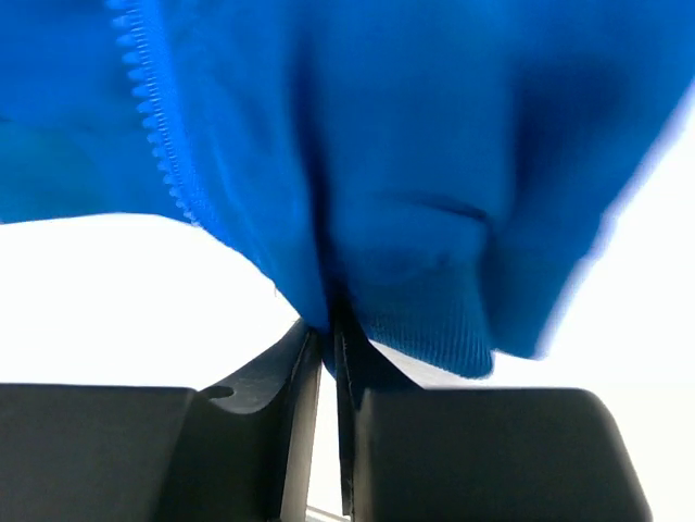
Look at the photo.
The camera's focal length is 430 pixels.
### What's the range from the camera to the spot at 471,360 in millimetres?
Looks like 153 mm.

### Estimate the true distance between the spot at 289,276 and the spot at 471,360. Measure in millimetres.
About 73 mm, straight-line.

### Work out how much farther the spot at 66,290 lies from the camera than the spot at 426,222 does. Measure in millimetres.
The spot at 66,290 is farther by 80 mm.

